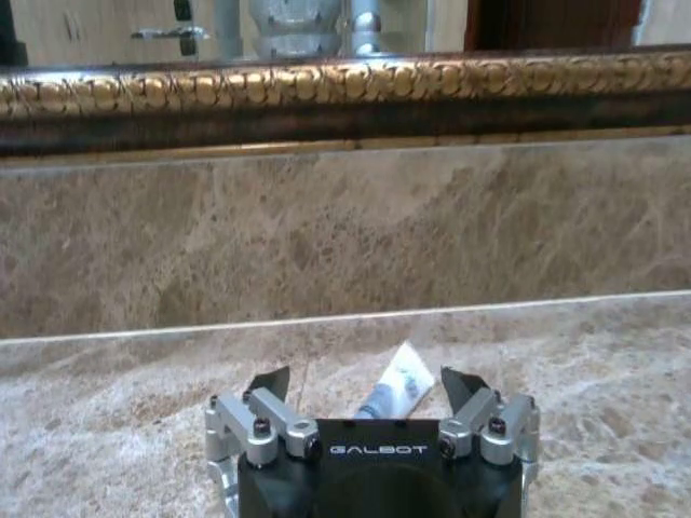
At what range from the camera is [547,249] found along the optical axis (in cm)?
34.8

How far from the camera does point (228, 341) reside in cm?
33.0

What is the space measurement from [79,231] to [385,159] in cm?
28.1

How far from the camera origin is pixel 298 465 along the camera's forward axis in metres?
0.117

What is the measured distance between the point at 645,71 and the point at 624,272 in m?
0.148

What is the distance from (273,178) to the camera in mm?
313

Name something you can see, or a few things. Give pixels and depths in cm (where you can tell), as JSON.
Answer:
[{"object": "blue cap", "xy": [396, 386]}, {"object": "marble backsplash", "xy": [346, 239], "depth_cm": 33.2}]

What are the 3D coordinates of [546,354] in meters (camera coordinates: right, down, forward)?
(0.171, 0.057, 0.301)

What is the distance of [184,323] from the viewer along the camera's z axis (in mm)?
345

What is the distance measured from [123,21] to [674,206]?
1099 millimetres

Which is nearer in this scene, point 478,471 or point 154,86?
point 478,471

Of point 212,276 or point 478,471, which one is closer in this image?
point 478,471

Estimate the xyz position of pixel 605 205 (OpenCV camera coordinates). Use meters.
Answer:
(0.251, -0.045, 0.340)

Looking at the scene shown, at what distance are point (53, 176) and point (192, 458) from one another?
226mm

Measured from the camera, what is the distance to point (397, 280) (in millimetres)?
347

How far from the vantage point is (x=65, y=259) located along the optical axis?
320mm

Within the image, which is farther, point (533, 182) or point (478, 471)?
point (533, 182)

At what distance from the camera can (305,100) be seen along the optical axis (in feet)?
0.939
